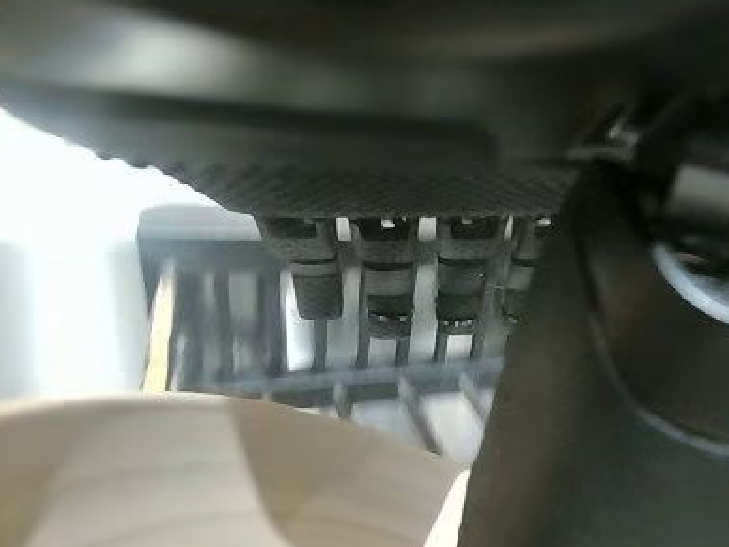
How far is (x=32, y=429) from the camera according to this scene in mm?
120

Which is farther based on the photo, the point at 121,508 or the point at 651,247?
the point at 121,508

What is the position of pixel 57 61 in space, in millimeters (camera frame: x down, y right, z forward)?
(-18, -27, 59)

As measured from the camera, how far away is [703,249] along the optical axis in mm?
49

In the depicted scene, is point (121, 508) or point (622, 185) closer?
point (622, 185)

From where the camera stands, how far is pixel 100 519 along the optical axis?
118 mm

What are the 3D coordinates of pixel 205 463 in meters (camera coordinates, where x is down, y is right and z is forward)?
(0.040, -0.033, 0.122)

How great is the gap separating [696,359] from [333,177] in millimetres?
42

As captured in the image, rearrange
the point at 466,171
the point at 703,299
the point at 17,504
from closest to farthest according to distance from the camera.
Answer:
the point at 703,299
the point at 466,171
the point at 17,504

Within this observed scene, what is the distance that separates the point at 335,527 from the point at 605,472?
0.278 ft

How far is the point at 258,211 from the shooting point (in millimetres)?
76

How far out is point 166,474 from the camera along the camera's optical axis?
4.76 inches

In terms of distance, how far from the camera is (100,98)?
61 millimetres

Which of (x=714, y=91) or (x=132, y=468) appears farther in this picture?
(x=132, y=468)

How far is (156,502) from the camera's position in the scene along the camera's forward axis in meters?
0.120

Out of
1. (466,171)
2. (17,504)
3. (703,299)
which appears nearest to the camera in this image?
(703,299)

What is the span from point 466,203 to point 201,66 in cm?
2.9

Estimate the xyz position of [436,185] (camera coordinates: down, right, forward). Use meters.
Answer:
(-0.010, 0.008, 0.065)

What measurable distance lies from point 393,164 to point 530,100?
1.5cm

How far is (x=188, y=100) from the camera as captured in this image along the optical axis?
0.199ft

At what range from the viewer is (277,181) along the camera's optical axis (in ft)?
0.230

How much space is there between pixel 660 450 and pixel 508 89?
1.41 inches
